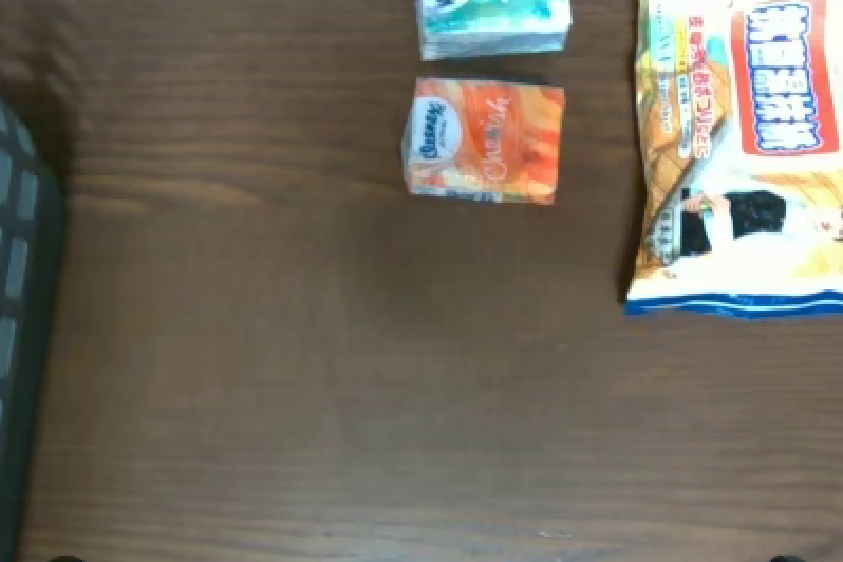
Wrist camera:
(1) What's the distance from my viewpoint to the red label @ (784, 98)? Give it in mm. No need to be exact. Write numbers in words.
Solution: Three hundred fourteen millimetres
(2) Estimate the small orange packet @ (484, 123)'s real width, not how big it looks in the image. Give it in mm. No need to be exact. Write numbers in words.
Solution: Seventy-three millimetres
